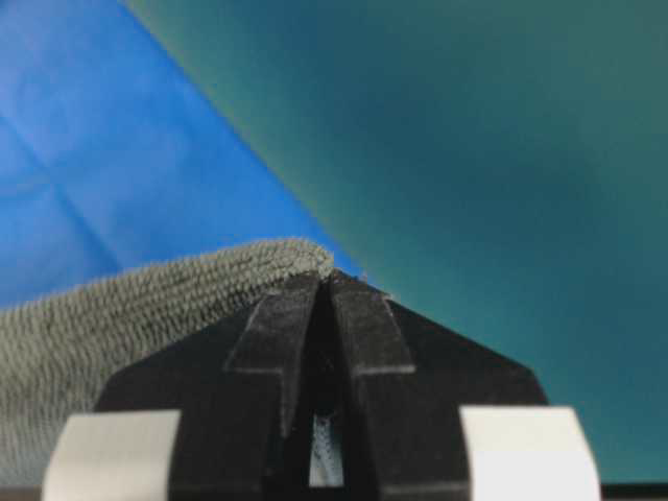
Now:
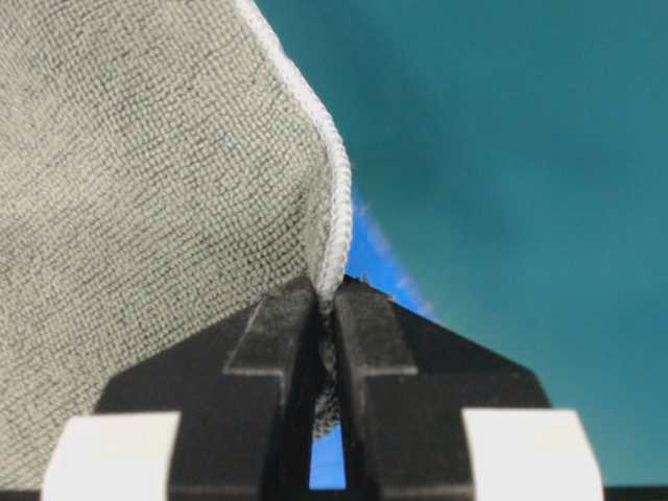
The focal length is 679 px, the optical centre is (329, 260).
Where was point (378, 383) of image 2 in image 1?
on the gripper
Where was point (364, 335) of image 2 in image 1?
on the gripper
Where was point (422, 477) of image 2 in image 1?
on the gripper
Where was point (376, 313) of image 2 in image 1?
on the gripper
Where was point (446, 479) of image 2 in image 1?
on the gripper
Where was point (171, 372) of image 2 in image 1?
on the gripper
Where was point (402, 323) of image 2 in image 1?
on the gripper
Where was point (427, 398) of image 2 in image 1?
on the gripper
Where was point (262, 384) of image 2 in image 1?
on the gripper
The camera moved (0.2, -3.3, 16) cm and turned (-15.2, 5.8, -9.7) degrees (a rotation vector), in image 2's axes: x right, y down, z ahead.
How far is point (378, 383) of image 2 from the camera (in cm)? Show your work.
Match in image 1: it moves with the camera, so can't triangulate
Depth: about 8.6 cm
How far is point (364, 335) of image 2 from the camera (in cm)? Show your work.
Match in image 1: it moves with the camera, so can't triangulate
Depth: about 10.5 cm
